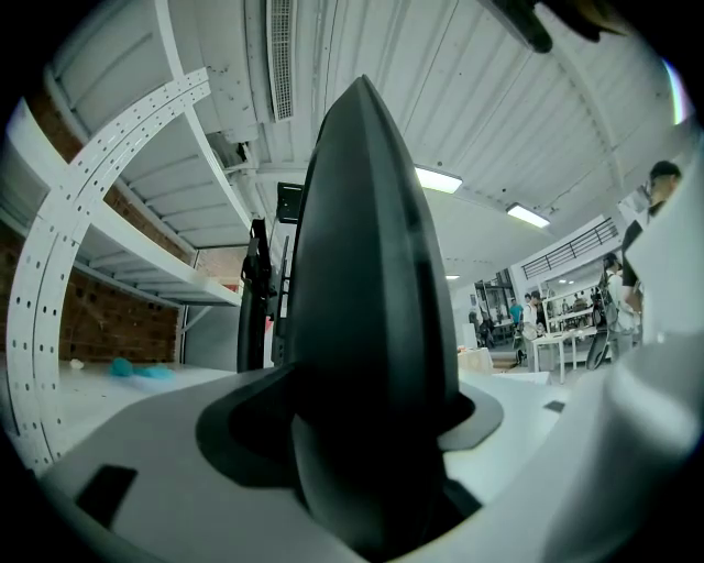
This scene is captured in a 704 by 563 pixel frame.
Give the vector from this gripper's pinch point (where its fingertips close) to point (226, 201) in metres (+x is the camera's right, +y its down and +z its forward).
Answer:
(-0.620, -0.439, 0.533)

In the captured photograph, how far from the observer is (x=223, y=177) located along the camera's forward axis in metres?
0.54

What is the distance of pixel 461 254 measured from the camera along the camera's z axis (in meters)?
3.52

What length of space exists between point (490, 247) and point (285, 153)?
425.2 centimetres

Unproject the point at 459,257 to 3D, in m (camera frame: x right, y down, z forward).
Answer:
(2.637, -0.578, 3.664)

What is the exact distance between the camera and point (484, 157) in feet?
4.26

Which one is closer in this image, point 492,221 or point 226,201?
point 226,201

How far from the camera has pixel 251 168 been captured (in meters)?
1.12

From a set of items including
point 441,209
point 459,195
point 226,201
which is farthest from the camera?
point 441,209

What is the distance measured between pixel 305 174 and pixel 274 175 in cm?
31.1

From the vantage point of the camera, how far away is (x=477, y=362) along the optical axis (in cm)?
225.3

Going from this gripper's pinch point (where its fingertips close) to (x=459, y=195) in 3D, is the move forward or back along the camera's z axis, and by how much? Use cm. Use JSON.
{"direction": "forward", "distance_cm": 159.9}

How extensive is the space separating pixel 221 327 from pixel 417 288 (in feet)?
4.07

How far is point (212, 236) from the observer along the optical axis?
903 millimetres

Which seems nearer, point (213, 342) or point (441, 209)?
point (213, 342)

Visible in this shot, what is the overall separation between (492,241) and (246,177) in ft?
14.03

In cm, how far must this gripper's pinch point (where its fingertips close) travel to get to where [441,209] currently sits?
268.9

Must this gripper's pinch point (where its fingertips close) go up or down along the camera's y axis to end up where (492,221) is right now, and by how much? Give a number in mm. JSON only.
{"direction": "up", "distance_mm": 1083}

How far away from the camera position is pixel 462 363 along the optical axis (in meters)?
2.23

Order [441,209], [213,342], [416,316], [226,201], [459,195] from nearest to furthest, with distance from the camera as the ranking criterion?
[416,316] → [226,201] → [213,342] → [459,195] → [441,209]

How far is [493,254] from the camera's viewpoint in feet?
11.27

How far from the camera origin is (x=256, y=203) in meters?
1.52

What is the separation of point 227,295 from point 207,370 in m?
0.58

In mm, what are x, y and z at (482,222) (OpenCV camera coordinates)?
(2234, -1010, 2337)

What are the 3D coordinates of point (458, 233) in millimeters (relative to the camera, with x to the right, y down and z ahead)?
(1975, -891, 2732)

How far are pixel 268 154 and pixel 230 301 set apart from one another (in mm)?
1548
